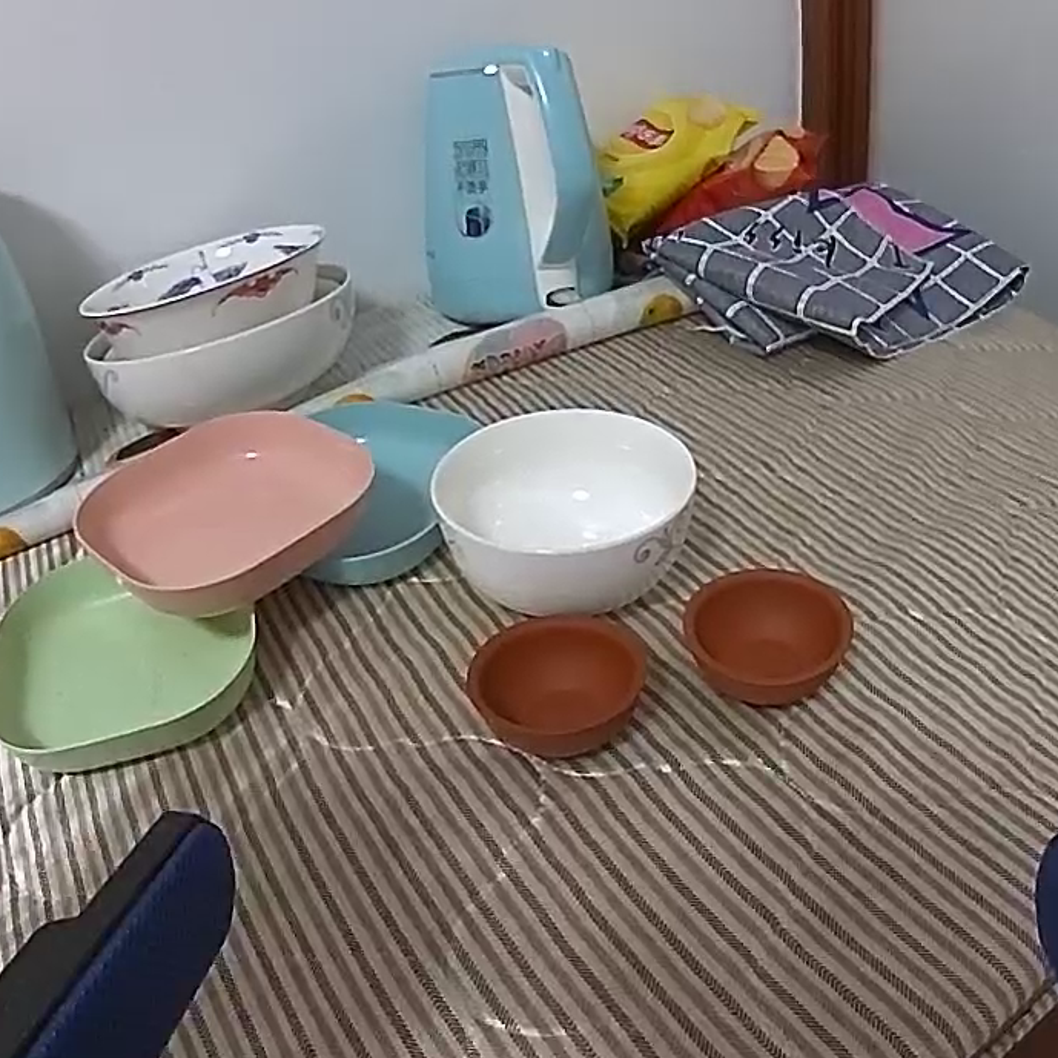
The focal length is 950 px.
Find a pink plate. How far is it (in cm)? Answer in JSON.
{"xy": [246, 499], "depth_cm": 46.1}
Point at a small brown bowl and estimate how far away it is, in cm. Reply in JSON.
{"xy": [553, 687], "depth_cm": 38.6}
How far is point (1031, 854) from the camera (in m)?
0.323
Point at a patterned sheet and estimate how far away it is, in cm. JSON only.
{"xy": [527, 1048], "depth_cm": 27.2}
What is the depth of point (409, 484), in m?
0.524
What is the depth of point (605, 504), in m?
0.471
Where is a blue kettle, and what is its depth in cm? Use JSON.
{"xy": [519, 223], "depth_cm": 64.4}
